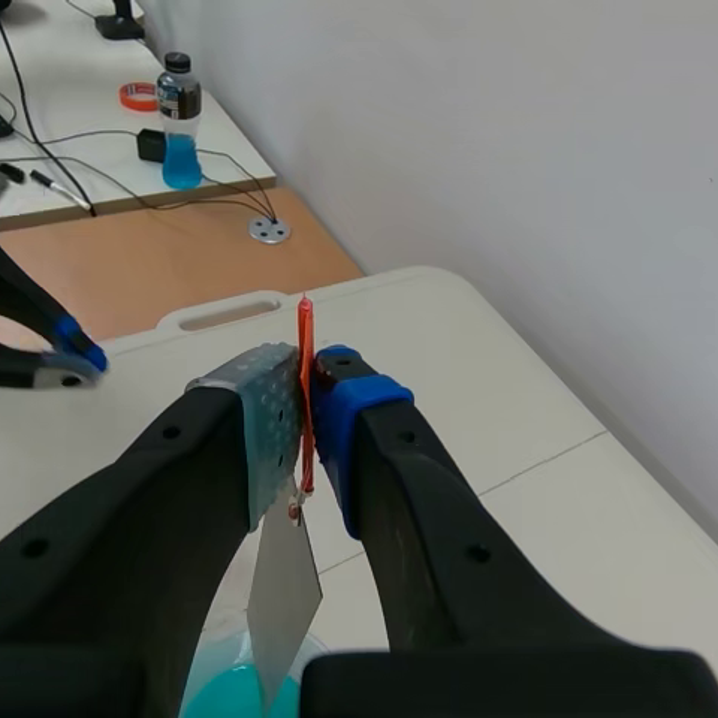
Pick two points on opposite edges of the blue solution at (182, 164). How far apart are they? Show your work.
Real size ≈ 9.3 cm
Endpoints: (182, 135), (182, 189)
Size in the image = 189 - 135 = 54 px
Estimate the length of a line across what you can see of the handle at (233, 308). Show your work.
Real size ≈ 13.7 cm
Endpoints: (157, 327), (288, 295)
Size in the image = sqrt((288 - 157)^2 + (327 - 295)^2) = 135 px
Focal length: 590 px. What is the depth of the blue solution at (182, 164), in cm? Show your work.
Distance = focal length * real size / size in the image = 590 * 9.3 / 54 = 101.6 cm
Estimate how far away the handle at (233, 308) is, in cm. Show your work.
Distance = focal length * real size / size in the image = 590 * 13.7 / 135 = 59.9 cm
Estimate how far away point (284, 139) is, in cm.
110.8
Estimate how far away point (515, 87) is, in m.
0.640
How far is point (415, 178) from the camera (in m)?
0.829
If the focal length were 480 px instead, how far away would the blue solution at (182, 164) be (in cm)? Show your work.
Distance = focal length * real size / size in the image = 480 * 9.3 / 54 = 82.7 cm
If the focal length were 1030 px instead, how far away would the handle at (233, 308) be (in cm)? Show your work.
Distance = focal length * real size / size in the image = 1030 * 13.7 / 135 = 104.5 cm
